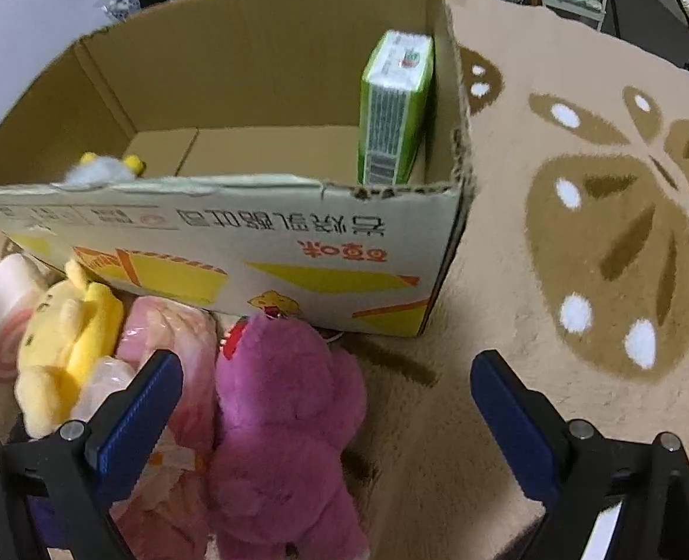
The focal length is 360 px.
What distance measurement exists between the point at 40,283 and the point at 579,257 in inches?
12.58

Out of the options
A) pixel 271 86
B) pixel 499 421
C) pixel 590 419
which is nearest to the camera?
pixel 499 421

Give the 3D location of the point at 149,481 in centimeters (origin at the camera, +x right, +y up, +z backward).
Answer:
(-6.3, -6.8, -9.4)

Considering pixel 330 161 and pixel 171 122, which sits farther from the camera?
pixel 171 122

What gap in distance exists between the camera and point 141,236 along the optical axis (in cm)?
11.2

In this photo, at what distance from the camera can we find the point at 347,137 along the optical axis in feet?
0.75

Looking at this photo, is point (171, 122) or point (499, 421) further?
point (171, 122)

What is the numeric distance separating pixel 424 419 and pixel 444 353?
1.27 inches

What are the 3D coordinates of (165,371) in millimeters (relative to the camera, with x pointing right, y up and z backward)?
(-52, -28, -95)

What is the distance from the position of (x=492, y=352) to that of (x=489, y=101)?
0.22 metres

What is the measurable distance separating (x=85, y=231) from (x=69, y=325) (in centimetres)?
3.9

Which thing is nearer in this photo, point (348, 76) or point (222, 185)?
point (222, 185)

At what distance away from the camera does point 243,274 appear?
0.13 meters

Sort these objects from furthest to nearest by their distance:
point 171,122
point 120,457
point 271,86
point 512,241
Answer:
point 171,122 > point 271,86 > point 512,241 > point 120,457

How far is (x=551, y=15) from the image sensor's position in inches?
12.89

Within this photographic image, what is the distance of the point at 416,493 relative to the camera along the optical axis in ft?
0.45

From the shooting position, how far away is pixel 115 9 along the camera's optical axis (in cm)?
70.1

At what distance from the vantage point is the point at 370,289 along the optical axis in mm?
123

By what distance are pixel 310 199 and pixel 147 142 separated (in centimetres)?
24.7

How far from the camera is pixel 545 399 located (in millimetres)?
79

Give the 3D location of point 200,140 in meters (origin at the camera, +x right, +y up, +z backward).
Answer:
(-0.108, 0.104, -0.244)

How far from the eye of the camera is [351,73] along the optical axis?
0.633 ft

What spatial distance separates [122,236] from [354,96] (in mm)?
163
